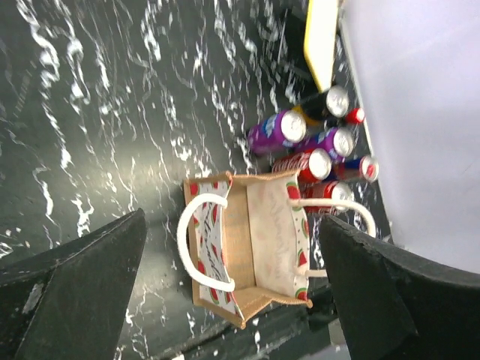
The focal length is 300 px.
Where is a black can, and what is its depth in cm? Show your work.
Position in the image: (328, 105)
Endpoints: (306, 115), (348, 97)
Size in the image = sqrt((348 - 306)**2 + (115 - 97)**2) = 46 px
Real size ~ 8.1 cm
Distance = focal length * real size / size in the image = 300 * 8.1 / 46 = 52.8 cm
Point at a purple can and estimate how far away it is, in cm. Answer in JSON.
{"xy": [283, 129], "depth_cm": 51.0}
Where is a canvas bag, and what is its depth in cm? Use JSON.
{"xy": [247, 260], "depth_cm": 57.5}
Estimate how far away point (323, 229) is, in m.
0.14
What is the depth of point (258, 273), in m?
0.56
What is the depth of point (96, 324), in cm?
9.7
